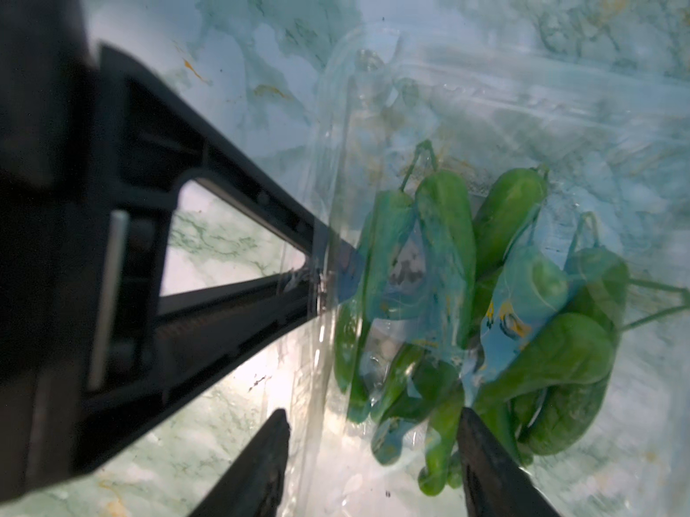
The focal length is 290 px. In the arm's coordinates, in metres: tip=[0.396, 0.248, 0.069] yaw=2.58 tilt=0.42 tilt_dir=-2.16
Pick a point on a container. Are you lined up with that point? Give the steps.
Container: at (651, 150)
Spot straight below the gripper: (362, 359)
Gap right in the picture ≈ 0.142 m
Gap up in the picture ≈ 0.099 m
Picture right, in the arm's axes = (cos(yaw), sin(yaw)) = (cos(2.58), sin(2.58)) = (-0.846, 0.533)
Picture up, in the arm's axes = (-sin(yaw), cos(yaw)) = (-0.533, -0.846)
Move = gap right * picture right + gap up * picture up = 0.142 * (-0.846, 0.533) + 0.099 * (-0.533, -0.846) = (-0.173, -0.008) m
Goal = tip + move = (0.396, 0.248) + (-0.173, -0.008) = (0.223, 0.240) m
Distance to move = sqrt((-0.173)^2 + (-0.008)^2) = 0.173 m
Lined up (within 0.02 m)? 0.173 >= 0.02, so no
